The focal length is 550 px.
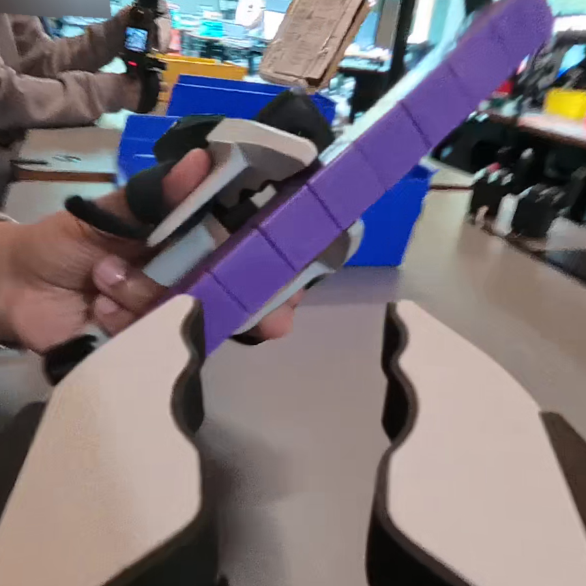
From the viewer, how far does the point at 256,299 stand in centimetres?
17.5

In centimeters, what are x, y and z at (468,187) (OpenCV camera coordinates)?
(30.0, -17.6, 95.8)

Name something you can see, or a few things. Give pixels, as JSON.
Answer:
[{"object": "blue bin", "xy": [379, 218]}]

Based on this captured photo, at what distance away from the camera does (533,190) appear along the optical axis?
0.730m

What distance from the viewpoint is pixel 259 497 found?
0.266m

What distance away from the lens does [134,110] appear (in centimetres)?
111.1

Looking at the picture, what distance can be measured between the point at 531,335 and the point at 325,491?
0.898 feet

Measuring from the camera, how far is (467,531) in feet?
0.231

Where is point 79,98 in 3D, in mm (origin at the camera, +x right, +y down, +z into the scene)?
(-377, -337, 1002)

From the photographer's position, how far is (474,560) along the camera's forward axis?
0.067 metres

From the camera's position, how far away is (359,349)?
1.349 feet

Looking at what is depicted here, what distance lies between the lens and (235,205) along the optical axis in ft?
0.806
